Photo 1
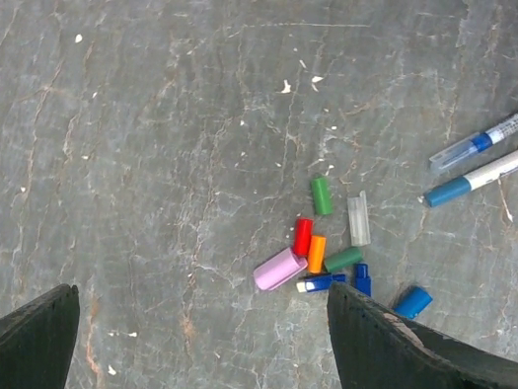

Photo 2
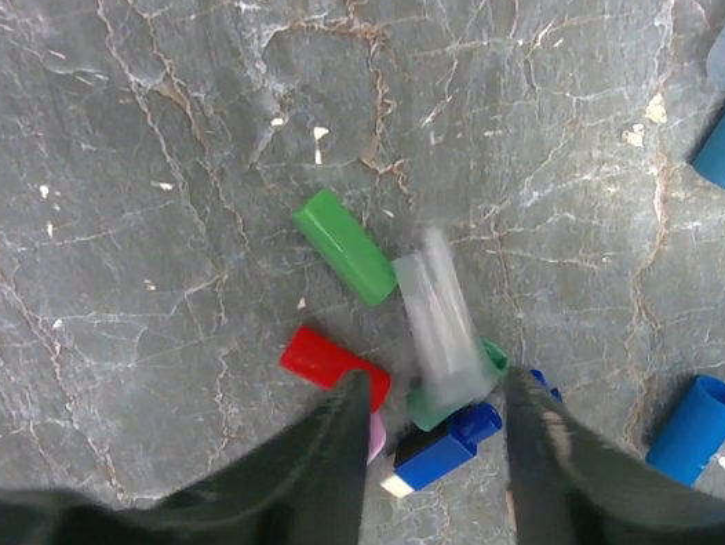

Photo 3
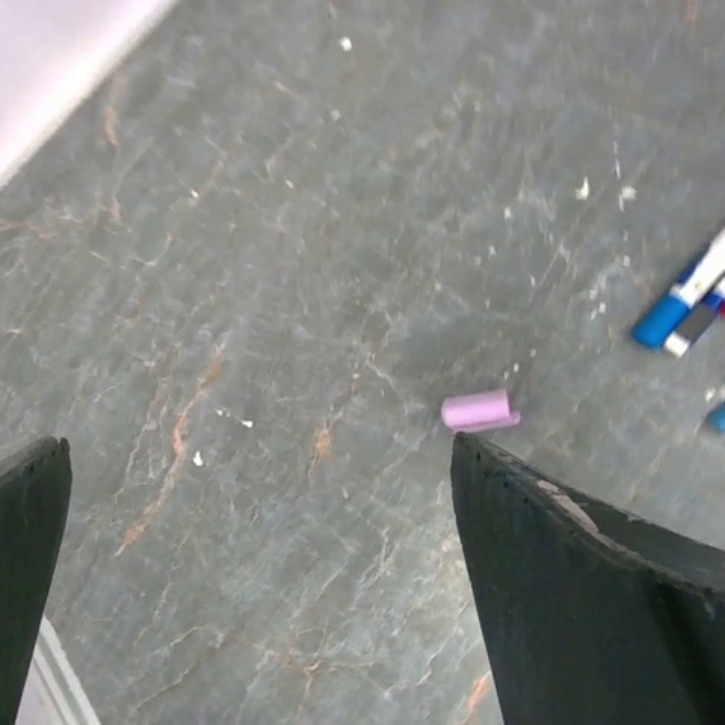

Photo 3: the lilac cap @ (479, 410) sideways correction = right 0.131 m
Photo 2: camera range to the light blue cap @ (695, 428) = 0.162 m
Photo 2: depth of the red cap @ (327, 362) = 0.165 m
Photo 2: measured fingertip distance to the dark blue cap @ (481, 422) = 0.028 m
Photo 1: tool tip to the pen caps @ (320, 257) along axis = 0.133 m
